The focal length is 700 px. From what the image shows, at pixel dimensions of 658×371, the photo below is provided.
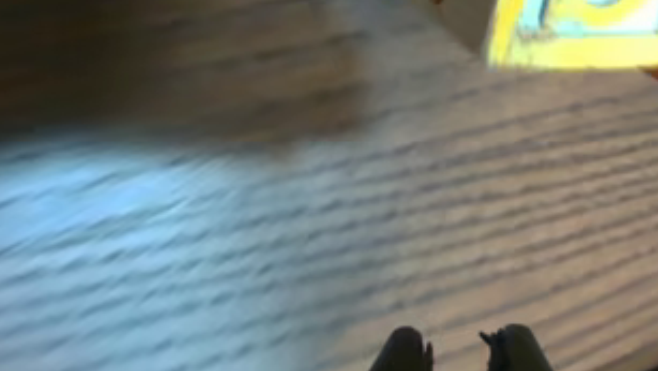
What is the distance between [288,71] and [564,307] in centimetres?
9.3

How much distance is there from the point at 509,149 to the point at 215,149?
5.3 cm

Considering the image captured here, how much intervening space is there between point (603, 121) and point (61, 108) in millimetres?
94

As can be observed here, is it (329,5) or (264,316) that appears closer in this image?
(329,5)

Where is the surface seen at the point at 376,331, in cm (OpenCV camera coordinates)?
(1.0, 2.9, 14.2)

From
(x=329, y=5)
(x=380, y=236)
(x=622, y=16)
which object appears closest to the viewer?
(x=622, y=16)

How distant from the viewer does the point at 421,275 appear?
5.39 inches

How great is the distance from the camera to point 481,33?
0.248ft

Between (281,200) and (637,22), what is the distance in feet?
0.205

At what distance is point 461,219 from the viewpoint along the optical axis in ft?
0.433

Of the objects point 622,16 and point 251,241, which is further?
point 251,241

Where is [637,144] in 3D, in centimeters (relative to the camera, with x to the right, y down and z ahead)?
(6.4, -0.8, 13.7)

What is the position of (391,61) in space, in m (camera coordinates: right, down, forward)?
(0.010, -0.019, 0.108)

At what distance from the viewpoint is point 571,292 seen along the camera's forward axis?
156 millimetres

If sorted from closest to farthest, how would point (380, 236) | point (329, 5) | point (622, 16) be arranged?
point (622, 16), point (329, 5), point (380, 236)

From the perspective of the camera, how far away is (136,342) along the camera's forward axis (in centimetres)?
12.4

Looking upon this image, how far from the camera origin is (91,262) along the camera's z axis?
4.42 inches

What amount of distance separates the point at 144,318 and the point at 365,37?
58 mm

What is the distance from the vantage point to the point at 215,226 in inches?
4.55

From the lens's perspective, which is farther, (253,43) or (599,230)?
(599,230)

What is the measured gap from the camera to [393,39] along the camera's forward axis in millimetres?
106

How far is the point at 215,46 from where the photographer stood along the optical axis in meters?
0.098

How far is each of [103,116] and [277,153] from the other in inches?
1.00
